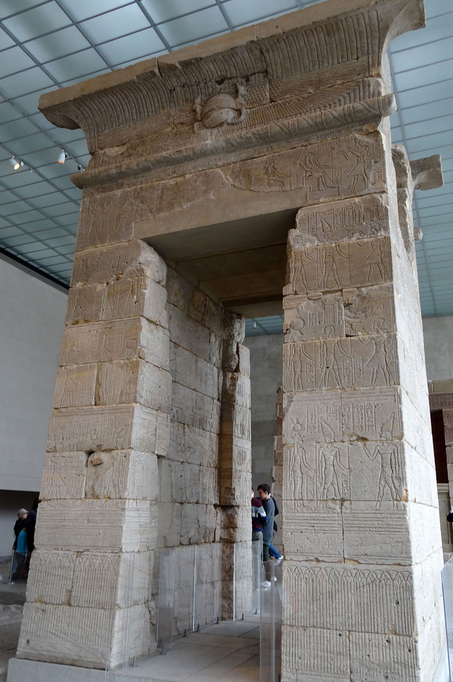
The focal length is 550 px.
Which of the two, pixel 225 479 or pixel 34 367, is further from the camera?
pixel 34 367

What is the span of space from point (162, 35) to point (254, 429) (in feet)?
46.5

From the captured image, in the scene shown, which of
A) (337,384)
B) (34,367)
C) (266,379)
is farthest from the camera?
(266,379)

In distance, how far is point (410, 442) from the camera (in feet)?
13.2

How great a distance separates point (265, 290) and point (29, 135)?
5.61 m

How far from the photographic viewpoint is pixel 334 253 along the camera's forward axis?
14.7 ft

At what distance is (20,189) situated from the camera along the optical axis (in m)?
11.1

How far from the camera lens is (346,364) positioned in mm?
4125

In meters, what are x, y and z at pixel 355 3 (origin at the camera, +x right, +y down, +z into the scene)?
(1.06, -2.77, 4.52)

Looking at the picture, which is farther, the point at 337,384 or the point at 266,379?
the point at 266,379

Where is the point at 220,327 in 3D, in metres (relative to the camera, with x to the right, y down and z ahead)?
(-0.08, -0.16, 6.90)

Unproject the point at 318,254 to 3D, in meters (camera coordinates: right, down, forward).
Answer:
(0.76, -0.71, 4.52)

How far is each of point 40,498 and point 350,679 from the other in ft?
9.38

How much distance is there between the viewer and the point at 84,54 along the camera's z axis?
787 cm

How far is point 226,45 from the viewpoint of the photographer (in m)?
4.99

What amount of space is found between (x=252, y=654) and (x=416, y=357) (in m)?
3.03

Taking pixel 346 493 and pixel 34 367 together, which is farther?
pixel 34 367

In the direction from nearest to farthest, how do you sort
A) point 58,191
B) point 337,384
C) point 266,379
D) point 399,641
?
point 399,641 < point 337,384 < point 58,191 < point 266,379

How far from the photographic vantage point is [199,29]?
744 centimetres

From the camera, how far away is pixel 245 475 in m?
6.68

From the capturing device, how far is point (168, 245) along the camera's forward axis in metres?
5.38

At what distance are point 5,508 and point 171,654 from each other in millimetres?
10031

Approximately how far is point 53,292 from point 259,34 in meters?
10.6
